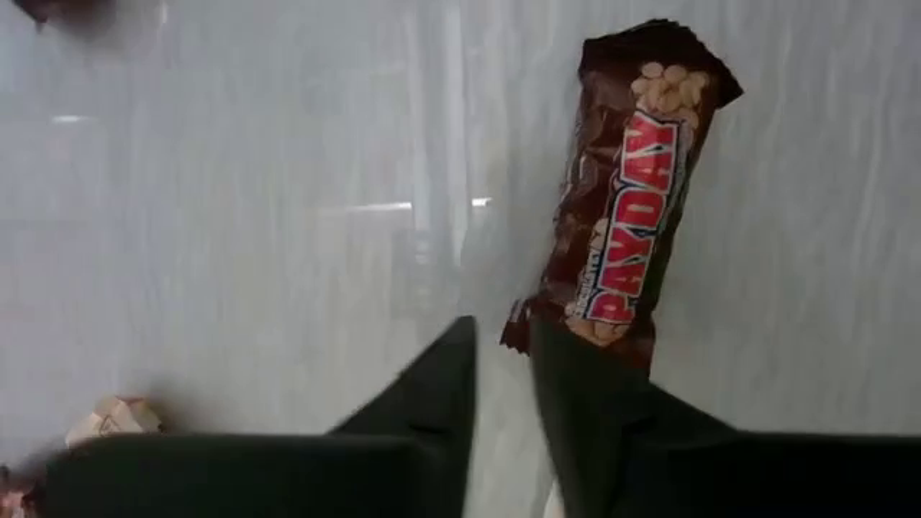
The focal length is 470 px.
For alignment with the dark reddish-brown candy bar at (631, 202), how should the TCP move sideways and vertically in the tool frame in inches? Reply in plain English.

I'd say 1.2 in to the right and 1.2 in up.

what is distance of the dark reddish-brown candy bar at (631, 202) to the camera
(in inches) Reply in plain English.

4.4 in.

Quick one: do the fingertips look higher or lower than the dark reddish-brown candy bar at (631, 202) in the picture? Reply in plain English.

The fingertips are lower in the picture.

